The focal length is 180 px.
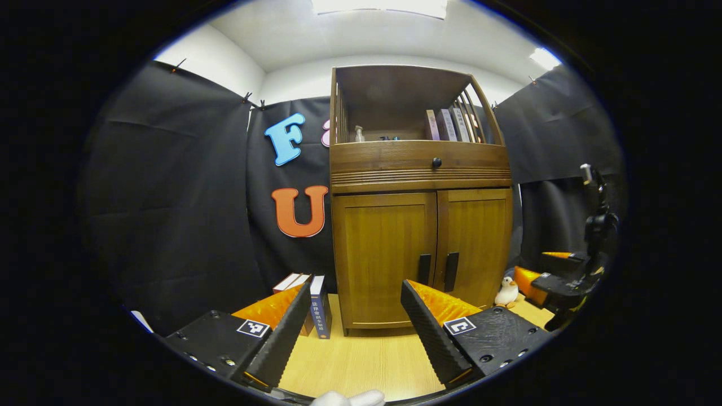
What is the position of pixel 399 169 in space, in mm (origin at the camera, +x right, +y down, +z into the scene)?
(108, -106, 448)

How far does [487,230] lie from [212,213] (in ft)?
3.595

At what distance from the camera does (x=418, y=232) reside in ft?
1.480

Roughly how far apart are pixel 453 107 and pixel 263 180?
1120 millimetres

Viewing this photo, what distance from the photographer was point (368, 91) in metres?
0.649

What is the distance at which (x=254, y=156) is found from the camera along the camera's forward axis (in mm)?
900

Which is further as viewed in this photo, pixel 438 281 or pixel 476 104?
pixel 476 104

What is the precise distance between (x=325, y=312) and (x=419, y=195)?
1.680 feet

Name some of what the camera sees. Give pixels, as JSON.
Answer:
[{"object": "table", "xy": [367, 361]}]

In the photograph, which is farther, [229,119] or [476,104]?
[476,104]

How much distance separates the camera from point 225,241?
2.323ft

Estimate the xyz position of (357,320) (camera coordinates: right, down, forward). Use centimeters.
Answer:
(-0.2, 42.3, 47.6)

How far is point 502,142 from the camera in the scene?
418 mm

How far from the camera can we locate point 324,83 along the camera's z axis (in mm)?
969

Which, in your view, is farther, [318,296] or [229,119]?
[229,119]

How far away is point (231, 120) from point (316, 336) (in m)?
1.258

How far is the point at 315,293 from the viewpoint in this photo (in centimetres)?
46.7

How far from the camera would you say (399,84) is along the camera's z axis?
590mm
